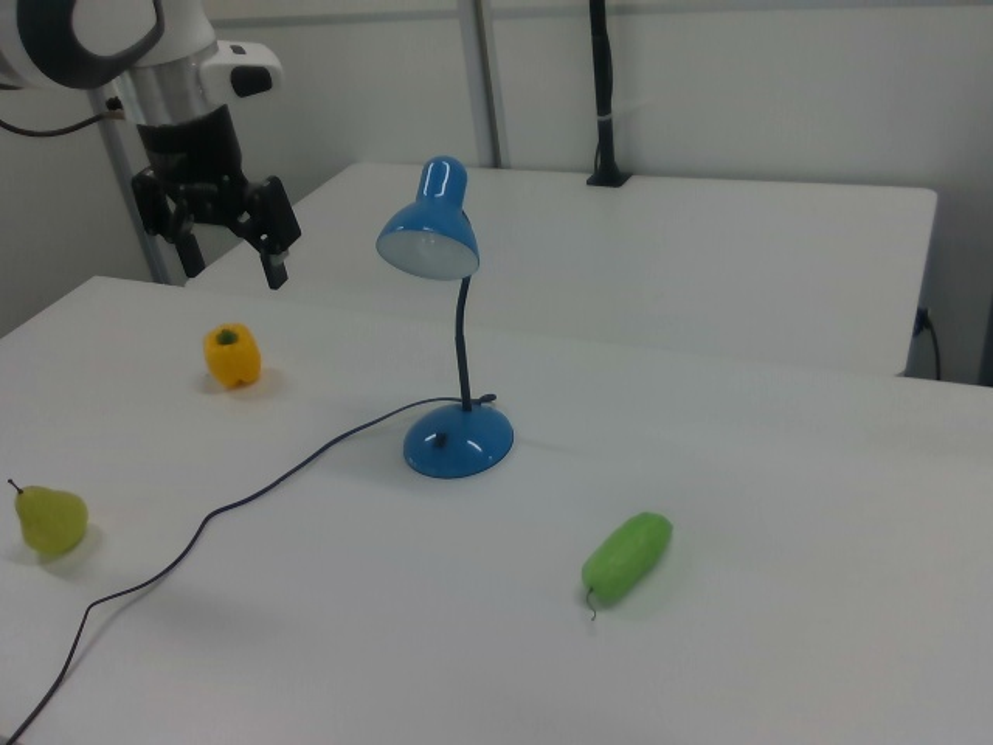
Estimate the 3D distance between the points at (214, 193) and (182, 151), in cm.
5.4
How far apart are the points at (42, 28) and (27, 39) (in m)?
0.01
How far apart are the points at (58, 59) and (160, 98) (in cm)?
10.8
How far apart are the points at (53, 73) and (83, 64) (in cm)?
2.0
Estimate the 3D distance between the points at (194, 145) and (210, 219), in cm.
8.4
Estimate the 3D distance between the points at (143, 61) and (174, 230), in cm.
18.0
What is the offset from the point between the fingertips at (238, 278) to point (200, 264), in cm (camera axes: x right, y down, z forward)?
-4.0, -1.5, 1.5
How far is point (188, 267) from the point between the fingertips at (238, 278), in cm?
4.7
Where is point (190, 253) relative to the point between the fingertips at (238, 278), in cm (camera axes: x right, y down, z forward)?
-4.5, -2.3, -0.1
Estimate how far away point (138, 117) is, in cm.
74.1
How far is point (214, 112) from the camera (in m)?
0.78
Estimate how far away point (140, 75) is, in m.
0.71
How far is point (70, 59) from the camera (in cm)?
62.7
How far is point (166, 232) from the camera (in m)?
0.86
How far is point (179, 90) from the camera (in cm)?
72.7
